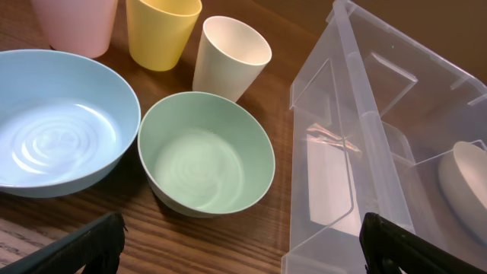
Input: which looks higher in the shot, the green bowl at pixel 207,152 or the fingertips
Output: the green bowl at pixel 207,152
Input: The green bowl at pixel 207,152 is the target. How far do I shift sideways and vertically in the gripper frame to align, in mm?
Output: left by 38, then down by 53
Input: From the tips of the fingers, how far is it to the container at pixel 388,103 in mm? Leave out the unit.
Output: 412
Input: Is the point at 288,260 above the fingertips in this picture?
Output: no
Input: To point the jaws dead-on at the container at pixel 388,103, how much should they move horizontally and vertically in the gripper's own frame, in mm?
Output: right by 242, then down by 59
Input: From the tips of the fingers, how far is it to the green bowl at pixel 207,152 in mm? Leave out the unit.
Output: 163
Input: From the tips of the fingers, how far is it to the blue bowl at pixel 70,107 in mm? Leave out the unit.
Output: 207
